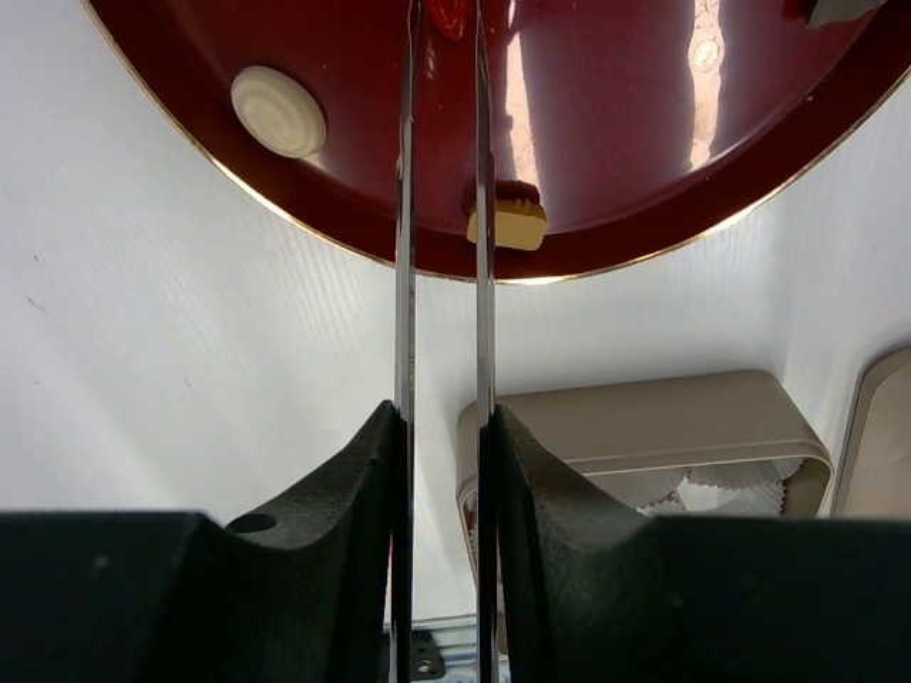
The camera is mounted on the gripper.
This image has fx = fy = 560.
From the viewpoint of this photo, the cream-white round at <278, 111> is 21 centimetres away.
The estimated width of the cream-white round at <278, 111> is 3 centimetres.
